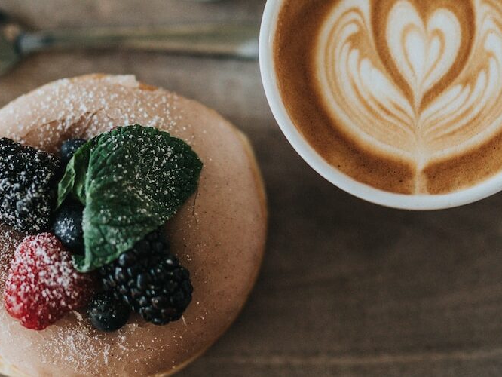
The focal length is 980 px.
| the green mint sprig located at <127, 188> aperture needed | 1 inch |
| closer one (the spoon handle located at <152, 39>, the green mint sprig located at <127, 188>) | the green mint sprig |
